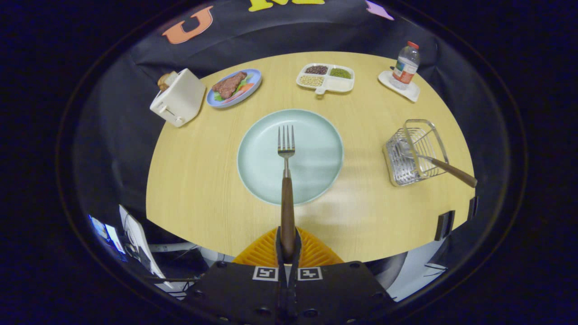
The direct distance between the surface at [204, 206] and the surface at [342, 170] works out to 30.6 centimetres.
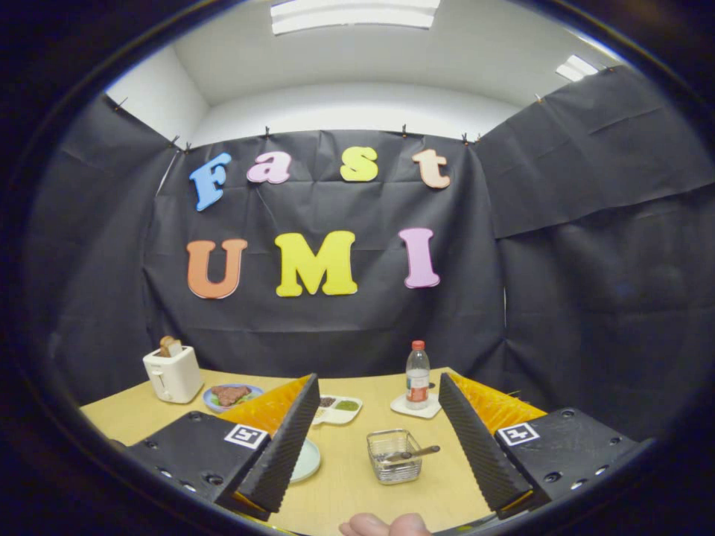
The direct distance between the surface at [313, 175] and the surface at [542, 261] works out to 116.1 centimetres.
